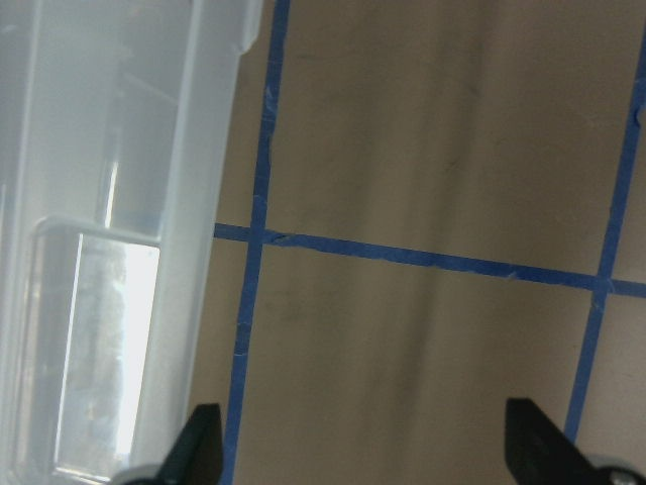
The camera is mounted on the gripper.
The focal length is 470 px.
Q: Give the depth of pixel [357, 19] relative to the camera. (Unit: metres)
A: 0.295
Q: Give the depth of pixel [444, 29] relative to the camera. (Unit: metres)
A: 0.295
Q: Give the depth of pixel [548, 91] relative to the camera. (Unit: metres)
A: 0.299
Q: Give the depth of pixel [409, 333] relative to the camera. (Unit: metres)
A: 0.319
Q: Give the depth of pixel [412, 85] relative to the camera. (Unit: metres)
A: 0.299
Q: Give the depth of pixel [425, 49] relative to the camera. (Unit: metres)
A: 0.297
